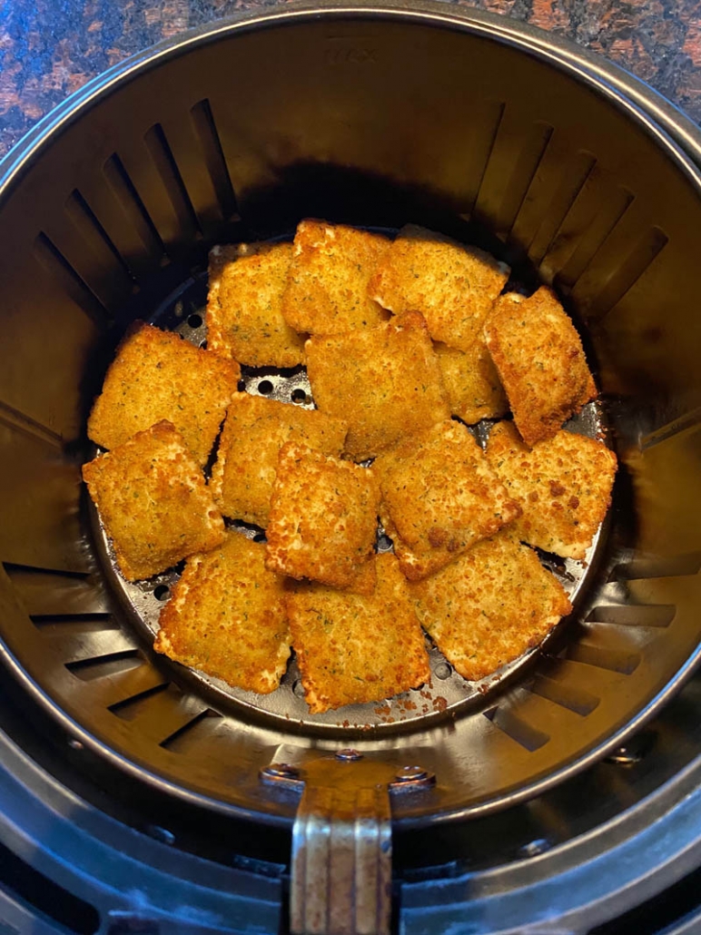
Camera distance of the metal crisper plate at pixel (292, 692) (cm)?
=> 31.2 centimetres
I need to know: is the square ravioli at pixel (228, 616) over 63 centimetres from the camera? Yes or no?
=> no
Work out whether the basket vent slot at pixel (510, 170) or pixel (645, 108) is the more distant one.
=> the basket vent slot at pixel (510, 170)
